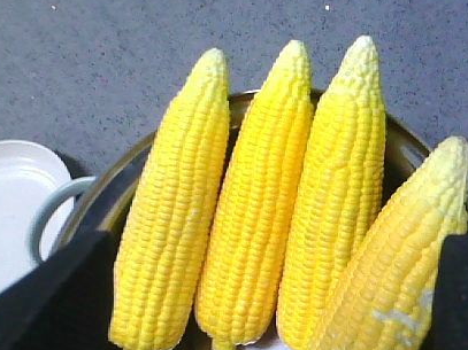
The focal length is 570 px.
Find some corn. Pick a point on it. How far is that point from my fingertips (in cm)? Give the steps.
Where the fingertips would meet: at (279, 275), depth ≈ 12.0 cm
Corn: at (160, 256), depth ≈ 32.4 cm
Forward = object depth - fingertip depth = 32.4 - 12.0 = 20.4 cm
Right of the fingertips ≈ -6.7 cm
Down from the fingertips ≈ 4.0 cm
Total distance = √(forward² + right² + down²) = √(20.4² + (-6.7)² + 4.0²) = 21.8 cm
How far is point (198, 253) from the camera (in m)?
0.334
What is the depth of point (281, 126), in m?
0.323
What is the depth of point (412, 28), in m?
0.549
